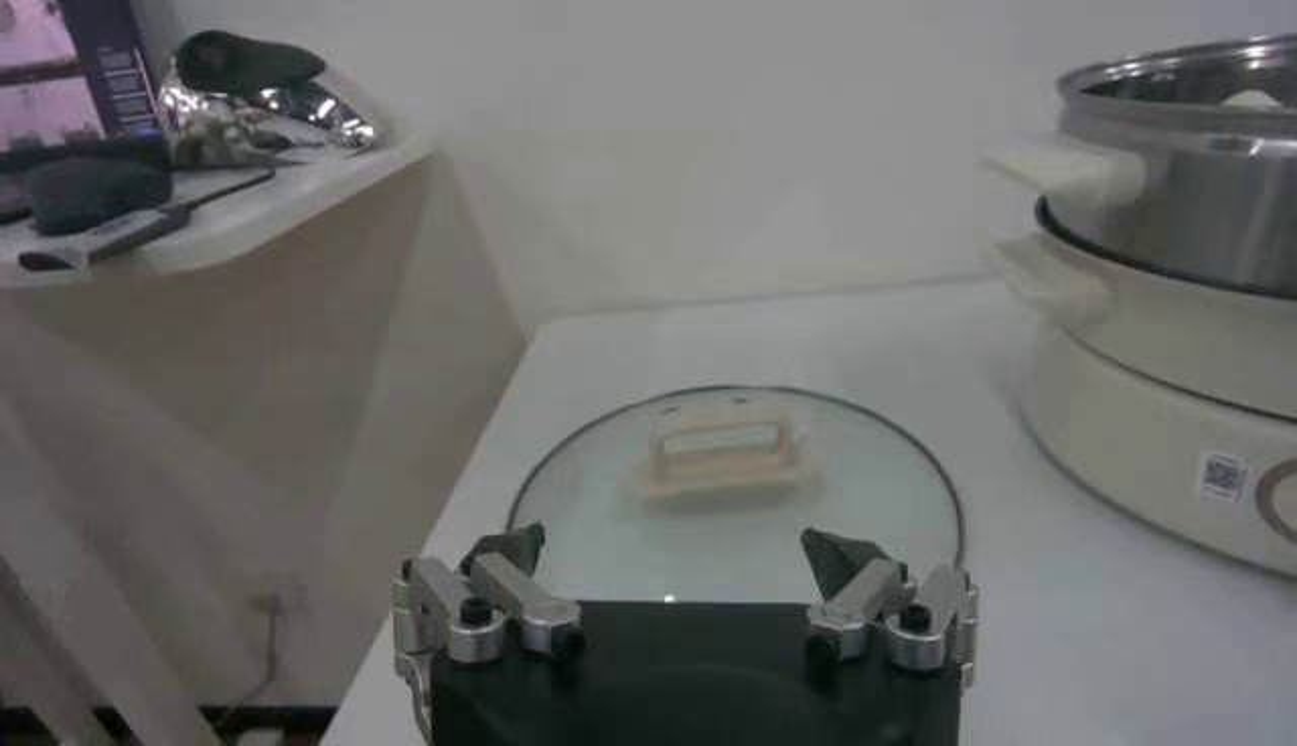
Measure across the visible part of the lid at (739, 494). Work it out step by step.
Actual size ≈ 27.9 cm
Endpoints: (519, 494), (953, 494)
Apparent size = 953 - 519 = 434 px
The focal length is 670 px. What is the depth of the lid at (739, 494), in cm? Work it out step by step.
Distance = focal length · actual size / apparent size = 670 · 27.9 / 434 = 43.1 cm
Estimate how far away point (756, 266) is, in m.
0.679
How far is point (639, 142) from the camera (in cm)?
62.9
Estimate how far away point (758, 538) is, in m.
0.396
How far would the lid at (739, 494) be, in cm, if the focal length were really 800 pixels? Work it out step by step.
Distance = focal length · actual size / apparent size = 800 · 27.9 / 434 = 51.4 cm
